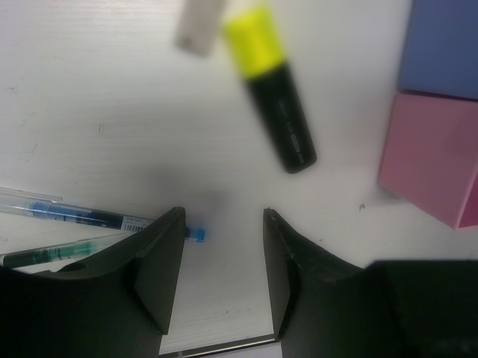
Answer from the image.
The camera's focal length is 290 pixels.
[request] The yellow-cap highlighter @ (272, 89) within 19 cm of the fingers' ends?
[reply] Yes.
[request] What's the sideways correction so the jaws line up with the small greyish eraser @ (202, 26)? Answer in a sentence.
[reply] The left/right gap between the gripper fingers and the small greyish eraser @ (202, 26) measures 1.2 cm to the left.
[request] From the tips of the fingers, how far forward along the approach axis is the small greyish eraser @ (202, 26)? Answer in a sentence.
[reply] The gripper's remaining advance to be level with the small greyish eraser @ (202, 26) is 8.3 cm.
